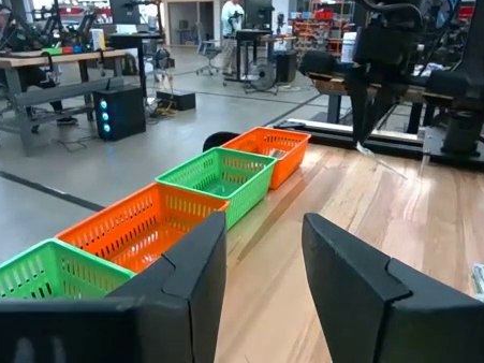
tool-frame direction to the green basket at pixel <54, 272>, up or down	down
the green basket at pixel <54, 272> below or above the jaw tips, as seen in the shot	below
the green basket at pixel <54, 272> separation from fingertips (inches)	11.4
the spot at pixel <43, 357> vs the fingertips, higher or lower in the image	lower
